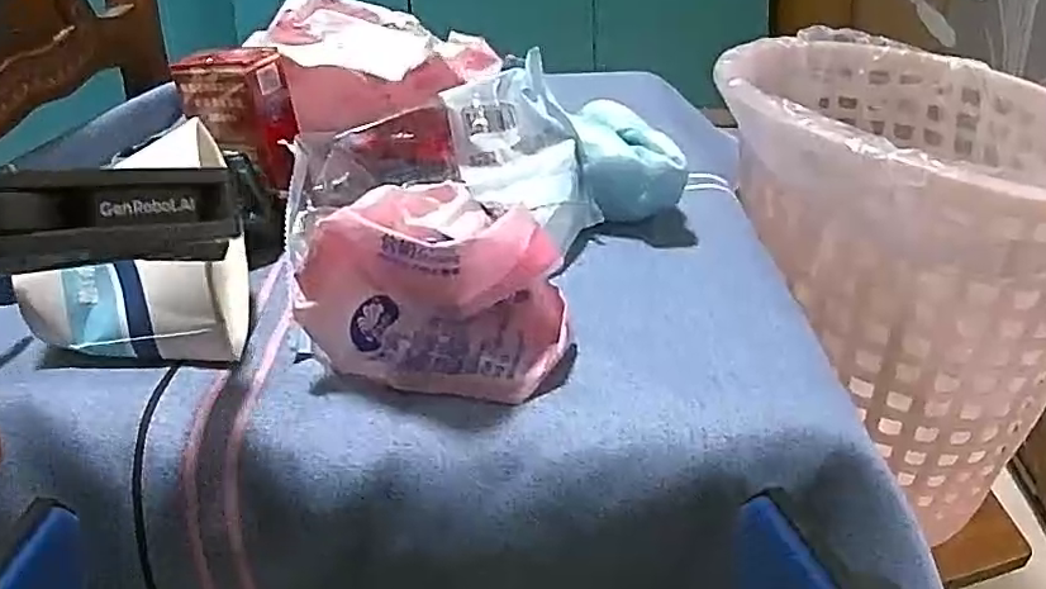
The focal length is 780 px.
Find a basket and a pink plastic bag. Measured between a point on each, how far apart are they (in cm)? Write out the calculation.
Basket: at (947, 214), depth ≈ 26.5 cm
Pink plastic bag: at (421, 288), depth ≈ 22.9 cm
Gap in the image plane ≈ 21.9 cm
Depth gap = 26.5 - 22.9 = 3.6 cm
Straight-line distance = √(gap in the image plane² + depth gap²) = √(21.9² + 3.6²) = 22.2 cm
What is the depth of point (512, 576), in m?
0.230
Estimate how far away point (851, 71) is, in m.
0.467
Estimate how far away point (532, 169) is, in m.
0.321
